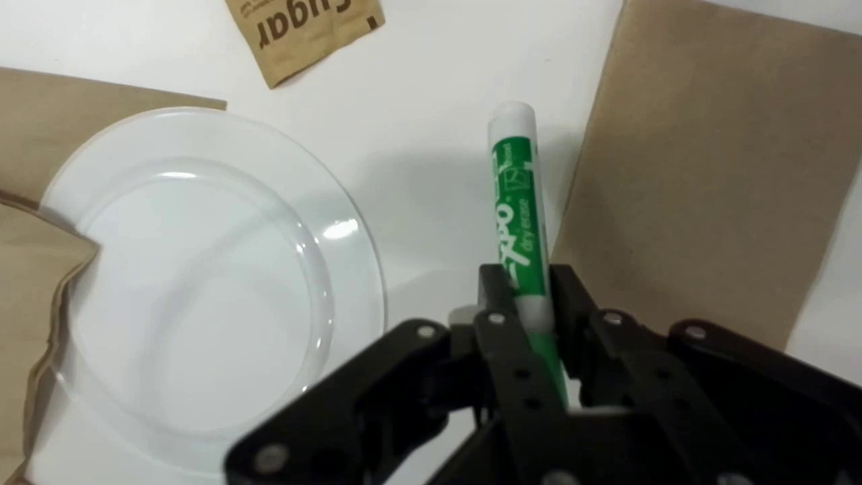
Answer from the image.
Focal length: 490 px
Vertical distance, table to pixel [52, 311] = 1.6 centimeters
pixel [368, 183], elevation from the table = 0.0 centimeters
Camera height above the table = 22.3 centimeters
